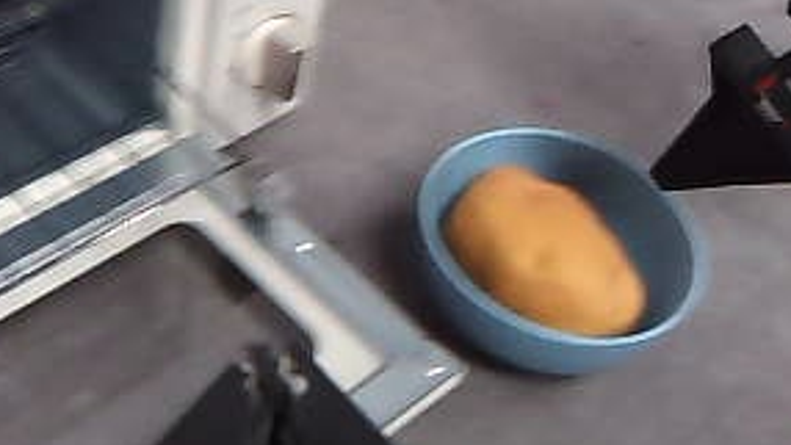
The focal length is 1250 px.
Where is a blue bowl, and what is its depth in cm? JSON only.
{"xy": [659, 239], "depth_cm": 55.1}
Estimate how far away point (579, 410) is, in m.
0.541
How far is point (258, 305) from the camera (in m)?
0.558
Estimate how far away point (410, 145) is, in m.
0.643
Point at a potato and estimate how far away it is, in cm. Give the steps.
Location: (524, 233)
Endpoints: (472, 183), (622, 333)
Apparent size = sqrt((622 - 472)^2 + (333 - 183)^2) = 212 px
True size: about 9.0 cm
Depth = focal length * true size / apparent size = 1250 * 9.0 / 212 = 53.1 cm
